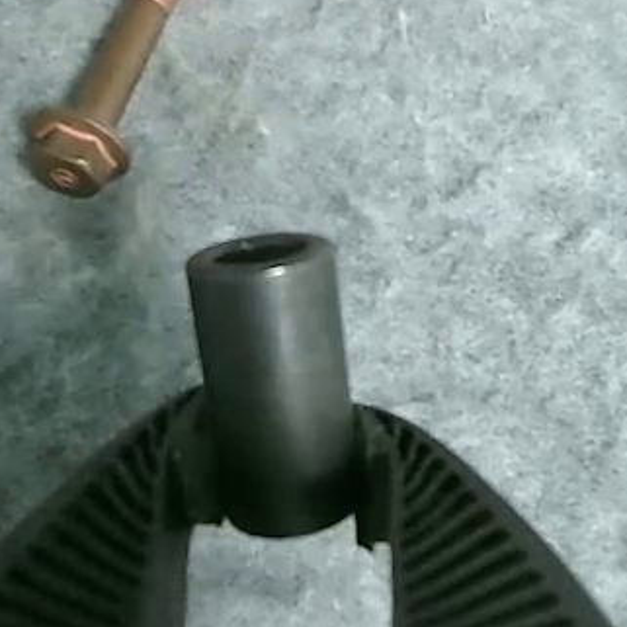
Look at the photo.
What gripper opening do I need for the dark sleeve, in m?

About 0.019 meters.

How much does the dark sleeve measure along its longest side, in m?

About 0.040 meters.

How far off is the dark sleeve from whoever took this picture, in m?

About 0.110 meters.

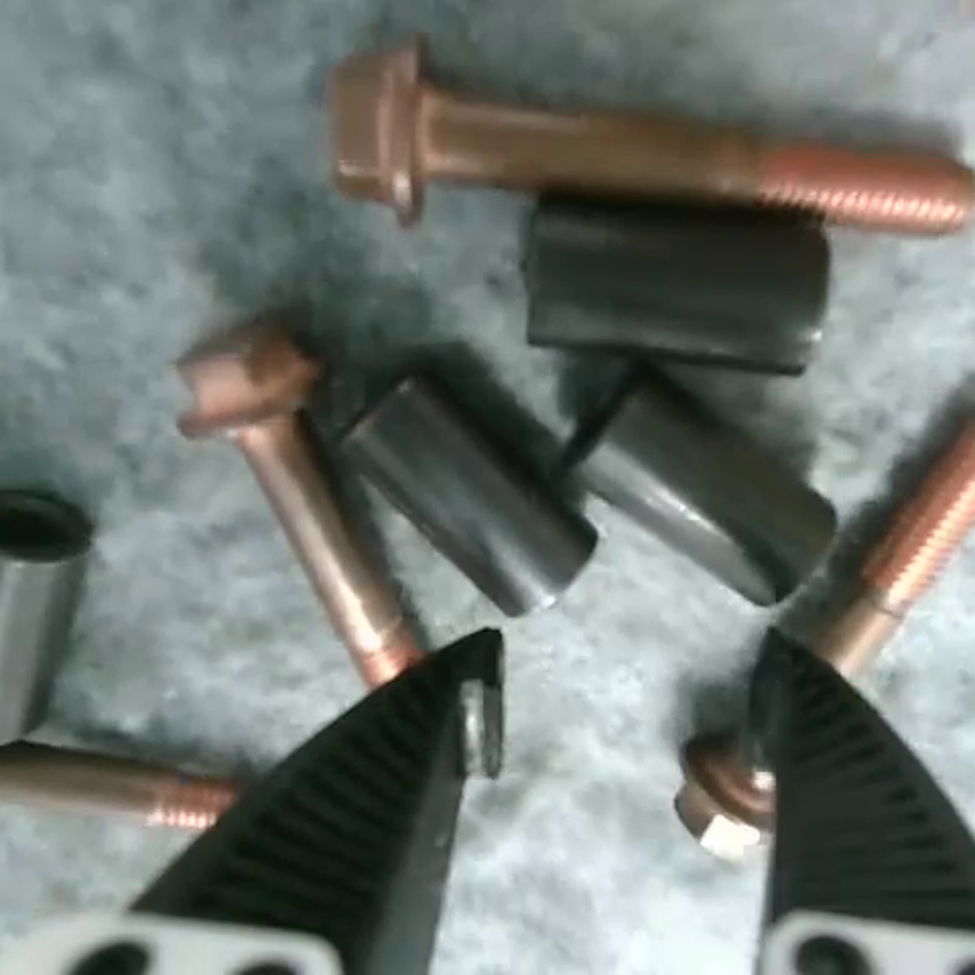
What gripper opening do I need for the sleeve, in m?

About 0.016 meters.

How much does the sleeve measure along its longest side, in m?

About 0.034 meters.

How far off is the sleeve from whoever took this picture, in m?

About 0.116 meters.

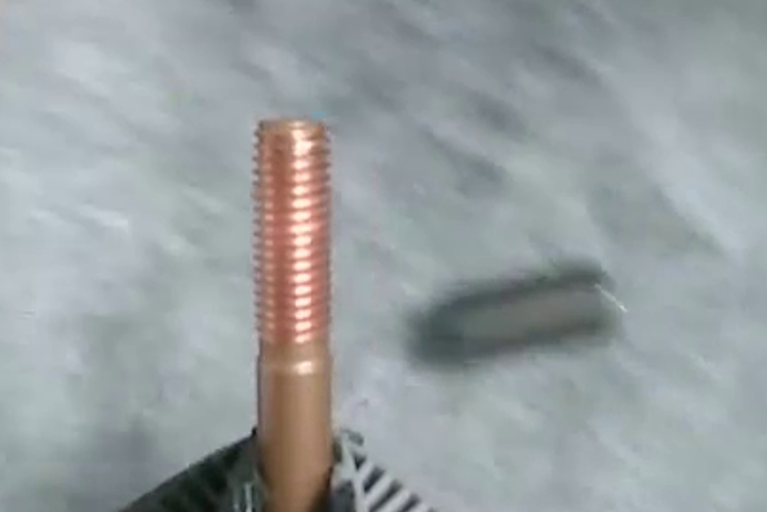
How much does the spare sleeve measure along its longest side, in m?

About 0.047 meters.

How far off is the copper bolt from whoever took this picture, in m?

About 0.104 meters.

